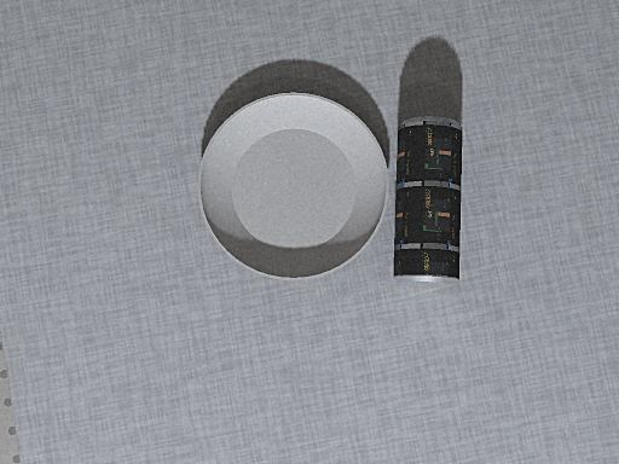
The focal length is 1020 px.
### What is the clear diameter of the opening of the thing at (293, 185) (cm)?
15cm

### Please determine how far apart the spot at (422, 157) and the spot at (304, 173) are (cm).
11cm

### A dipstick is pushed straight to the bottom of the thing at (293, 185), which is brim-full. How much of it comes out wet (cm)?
2cm

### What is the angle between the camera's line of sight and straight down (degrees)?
8 degrees

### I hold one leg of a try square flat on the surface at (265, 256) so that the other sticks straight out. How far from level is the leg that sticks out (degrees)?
59 degrees

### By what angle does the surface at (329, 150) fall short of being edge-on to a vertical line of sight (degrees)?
90 degrees

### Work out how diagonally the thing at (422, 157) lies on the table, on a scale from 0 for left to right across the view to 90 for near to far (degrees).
88 degrees

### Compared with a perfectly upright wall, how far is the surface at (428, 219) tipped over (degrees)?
85 degrees

